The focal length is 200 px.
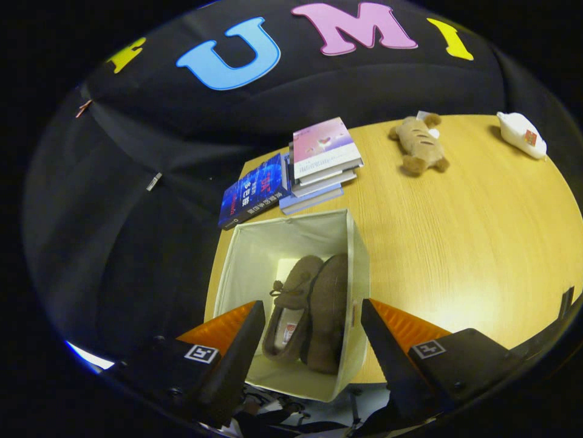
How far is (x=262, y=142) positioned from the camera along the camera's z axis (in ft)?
2.570

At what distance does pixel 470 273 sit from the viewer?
0.234m

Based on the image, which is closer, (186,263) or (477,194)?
(477,194)

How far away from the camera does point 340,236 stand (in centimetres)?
30.2

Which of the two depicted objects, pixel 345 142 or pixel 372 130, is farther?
pixel 372 130

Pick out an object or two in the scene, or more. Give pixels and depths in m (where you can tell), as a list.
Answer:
- laced shoe (291, 305)
- blue-covered book (252, 190): 0.572 m
- plush toy (419, 146): 0.372 m
- table (466, 243): 0.266 m
- open storage box (242, 255): 0.333 m
- white bottle (521, 135)

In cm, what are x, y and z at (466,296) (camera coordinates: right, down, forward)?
(29.8, 15.3, 21.7)

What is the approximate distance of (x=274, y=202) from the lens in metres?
0.532

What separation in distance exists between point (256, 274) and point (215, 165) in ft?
2.503

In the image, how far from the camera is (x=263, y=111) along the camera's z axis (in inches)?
25.32

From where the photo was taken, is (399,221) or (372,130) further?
(372,130)

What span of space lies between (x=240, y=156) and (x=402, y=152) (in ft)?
2.238

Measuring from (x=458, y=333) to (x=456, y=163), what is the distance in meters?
0.505

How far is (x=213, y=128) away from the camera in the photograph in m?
0.711

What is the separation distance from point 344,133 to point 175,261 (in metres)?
0.923

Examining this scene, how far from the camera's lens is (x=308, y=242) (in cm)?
34.7

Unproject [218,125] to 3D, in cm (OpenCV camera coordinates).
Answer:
(-31.1, -44.1, 69.8)

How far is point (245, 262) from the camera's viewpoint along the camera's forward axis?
33.6cm
